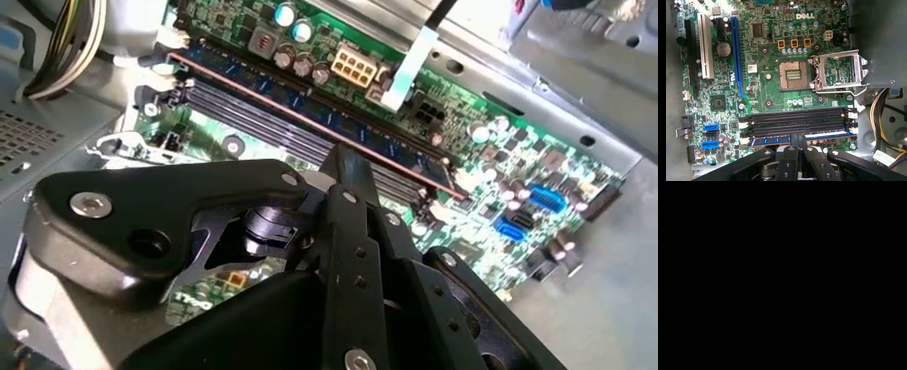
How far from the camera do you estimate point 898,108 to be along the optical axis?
232 millimetres

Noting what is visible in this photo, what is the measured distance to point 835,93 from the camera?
21.8cm

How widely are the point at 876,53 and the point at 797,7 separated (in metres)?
0.125

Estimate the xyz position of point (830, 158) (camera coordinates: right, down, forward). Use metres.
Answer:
(0.031, 0.047, 0.104)

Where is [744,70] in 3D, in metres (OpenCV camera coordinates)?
(-0.060, -0.030, 0.212)

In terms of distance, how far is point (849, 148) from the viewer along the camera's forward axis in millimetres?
221

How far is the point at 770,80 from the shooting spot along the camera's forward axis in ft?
0.703

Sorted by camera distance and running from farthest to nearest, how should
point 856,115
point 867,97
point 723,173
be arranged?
point 867,97 > point 856,115 > point 723,173

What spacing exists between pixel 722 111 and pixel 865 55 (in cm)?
21.0

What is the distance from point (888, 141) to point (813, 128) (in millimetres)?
128

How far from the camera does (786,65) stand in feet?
0.700

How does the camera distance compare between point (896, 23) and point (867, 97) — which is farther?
point (867, 97)

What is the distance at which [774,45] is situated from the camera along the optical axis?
0.701 ft

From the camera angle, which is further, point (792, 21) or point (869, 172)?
point (792, 21)

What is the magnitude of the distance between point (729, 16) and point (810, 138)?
200 mm

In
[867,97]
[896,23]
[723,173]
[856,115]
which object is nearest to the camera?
[723,173]

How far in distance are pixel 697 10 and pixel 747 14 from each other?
2.75 inches

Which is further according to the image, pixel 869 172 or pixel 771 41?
pixel 771 41

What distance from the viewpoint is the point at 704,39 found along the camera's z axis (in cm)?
19.6

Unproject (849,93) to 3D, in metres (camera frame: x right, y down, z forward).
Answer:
(0.092, 0.002, 0.218)

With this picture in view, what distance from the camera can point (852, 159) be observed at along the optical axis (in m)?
0.097

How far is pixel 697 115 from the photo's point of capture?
0.211 meters

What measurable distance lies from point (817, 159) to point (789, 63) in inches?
5.71
